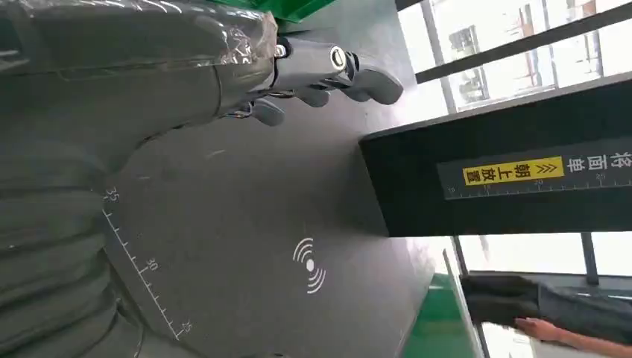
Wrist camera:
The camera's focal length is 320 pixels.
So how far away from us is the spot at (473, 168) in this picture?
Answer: 35.0 cm
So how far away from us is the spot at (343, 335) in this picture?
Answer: 33.6 cm
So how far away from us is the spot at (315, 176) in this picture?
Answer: 33.2 cm
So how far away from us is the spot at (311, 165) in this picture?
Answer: 32.8 cm
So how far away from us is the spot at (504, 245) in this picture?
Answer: 249.9 cm
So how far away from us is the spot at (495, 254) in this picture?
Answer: 255.5 cm
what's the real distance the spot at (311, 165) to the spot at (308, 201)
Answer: 3.8 cm
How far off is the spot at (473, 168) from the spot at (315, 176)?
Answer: 17.5 cm
